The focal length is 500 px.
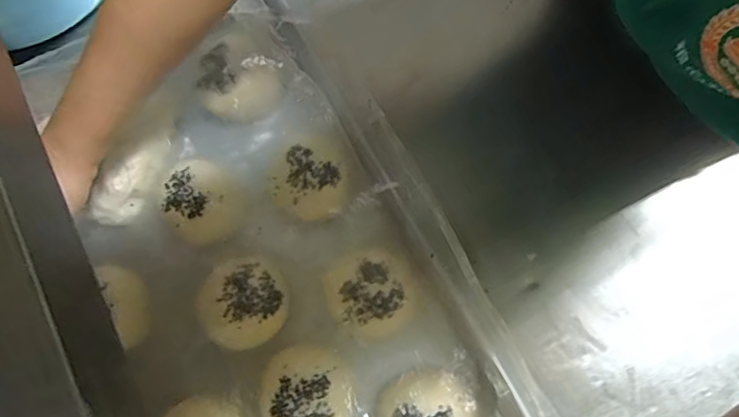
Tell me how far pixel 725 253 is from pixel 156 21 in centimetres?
51.2

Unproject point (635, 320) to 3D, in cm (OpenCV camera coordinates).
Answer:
(23.8, 10.0, 45.0)

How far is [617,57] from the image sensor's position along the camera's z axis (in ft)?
1.842

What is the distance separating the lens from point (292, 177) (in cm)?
44.6

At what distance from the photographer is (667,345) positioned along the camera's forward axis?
1.468 ft

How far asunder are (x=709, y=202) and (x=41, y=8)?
2.120ft

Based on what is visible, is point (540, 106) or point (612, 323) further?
point (540, 106)

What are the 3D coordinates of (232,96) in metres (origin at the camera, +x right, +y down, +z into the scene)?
(-0.128, -0.105, 0.469)

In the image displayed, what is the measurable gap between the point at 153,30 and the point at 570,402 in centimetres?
44.0

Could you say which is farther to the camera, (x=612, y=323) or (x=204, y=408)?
(x=612, y=323)

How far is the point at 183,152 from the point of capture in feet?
1.580

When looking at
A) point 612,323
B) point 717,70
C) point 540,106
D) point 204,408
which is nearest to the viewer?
point 717,70

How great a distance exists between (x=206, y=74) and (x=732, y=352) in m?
0.540

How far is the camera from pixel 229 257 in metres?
0.449

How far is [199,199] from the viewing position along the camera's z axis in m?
0.436

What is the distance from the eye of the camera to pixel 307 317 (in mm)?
444

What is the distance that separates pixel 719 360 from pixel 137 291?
519 mm

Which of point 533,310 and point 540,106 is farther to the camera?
point 540,106

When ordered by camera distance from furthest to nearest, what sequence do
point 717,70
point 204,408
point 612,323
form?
point 612,323, point 204,408, point 717,70

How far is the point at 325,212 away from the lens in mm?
448

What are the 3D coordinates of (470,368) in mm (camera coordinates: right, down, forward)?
(81, 127, 400)

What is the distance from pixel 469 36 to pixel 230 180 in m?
0.298

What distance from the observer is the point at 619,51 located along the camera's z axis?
1.836ft
